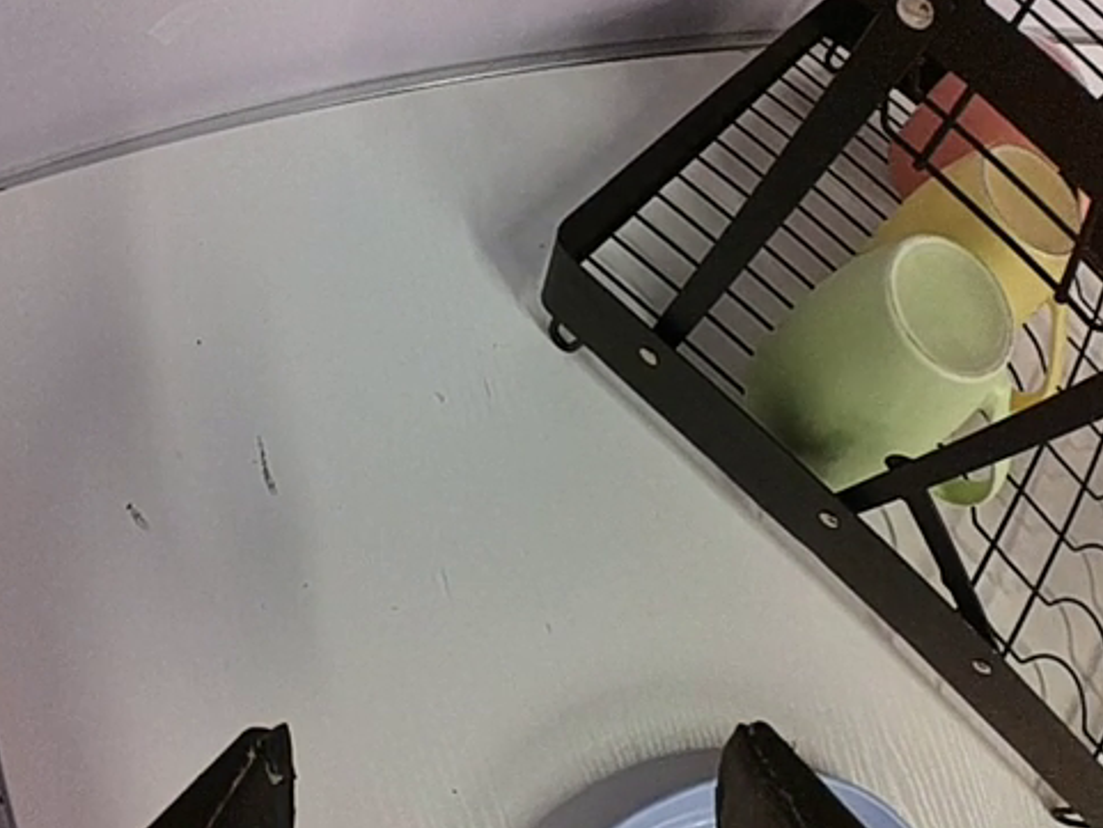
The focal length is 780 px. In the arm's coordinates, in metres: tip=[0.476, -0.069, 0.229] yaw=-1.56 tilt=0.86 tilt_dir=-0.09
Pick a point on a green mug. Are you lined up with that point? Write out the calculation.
Green mug: pixel (886, 365)
Spot straight below the gripper: (440, 720)
Gap right in the picture ≈ 0.141 m
Gap up in the picture ≈ 0.111 m
Picture right, in the arm's axes = (cos(yaw), sin(yaw)) = (cos(-1.56), sin(-1.56)) = (0.011, -1.000)
Picture up, in the arm's axes = (-sin(yaw), cos(yaw)) = (1.000, 0.011)
Move = gap right · picture right + gap up · picture up = 0.141 · (0.011, -1.000) + 0.111 · (1.000, 0.011) = (0.113, -0.140) m
New position = tip + move = (0.476, -0.069) + (0.113, -0.140) = (0.589, -0.209) m
Distance to move = √(0.113² + (-0.140)²) = 0.180 m
Lined up (within 0.02 m)? 0.180 ≥ 0.02, so no
